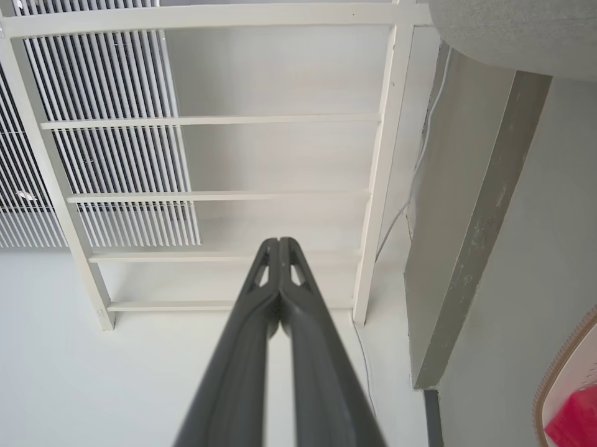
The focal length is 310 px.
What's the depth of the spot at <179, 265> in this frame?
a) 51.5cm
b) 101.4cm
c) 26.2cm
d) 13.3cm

b)

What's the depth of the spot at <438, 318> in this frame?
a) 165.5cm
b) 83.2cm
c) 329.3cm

b)

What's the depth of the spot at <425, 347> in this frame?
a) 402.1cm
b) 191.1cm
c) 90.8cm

c)

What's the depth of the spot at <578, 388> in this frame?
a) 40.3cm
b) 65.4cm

a)

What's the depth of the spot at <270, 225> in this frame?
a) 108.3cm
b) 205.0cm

a)

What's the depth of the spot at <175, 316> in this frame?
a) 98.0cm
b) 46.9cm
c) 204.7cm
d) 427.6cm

a)

